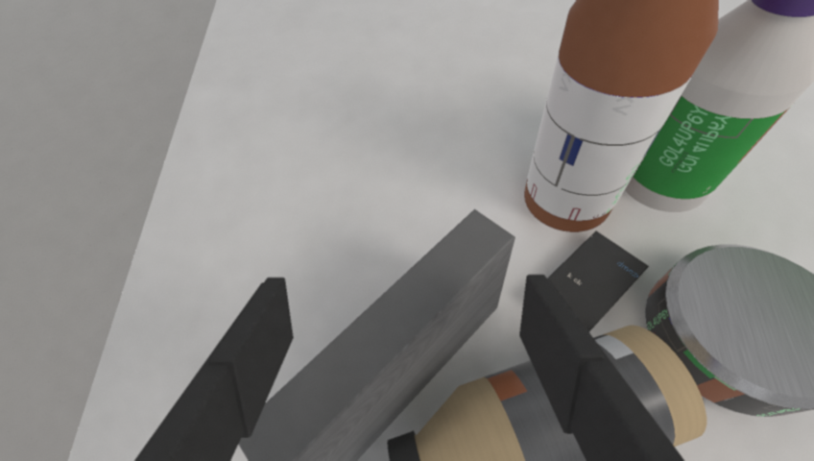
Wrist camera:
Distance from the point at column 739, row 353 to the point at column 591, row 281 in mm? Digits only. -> 73
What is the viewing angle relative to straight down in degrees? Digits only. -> 34
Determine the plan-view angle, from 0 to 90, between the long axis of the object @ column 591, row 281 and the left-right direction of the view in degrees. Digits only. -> 41
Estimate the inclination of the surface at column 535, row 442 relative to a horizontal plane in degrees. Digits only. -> 14
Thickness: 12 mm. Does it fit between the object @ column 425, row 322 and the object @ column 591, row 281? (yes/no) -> yes
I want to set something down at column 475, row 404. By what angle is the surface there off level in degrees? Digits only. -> 31
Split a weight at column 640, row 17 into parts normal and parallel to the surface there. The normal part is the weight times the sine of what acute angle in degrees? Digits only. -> 25
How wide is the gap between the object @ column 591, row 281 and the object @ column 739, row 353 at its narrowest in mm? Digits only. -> 9
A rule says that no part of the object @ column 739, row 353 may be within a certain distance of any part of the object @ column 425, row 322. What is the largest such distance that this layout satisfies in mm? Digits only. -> 84
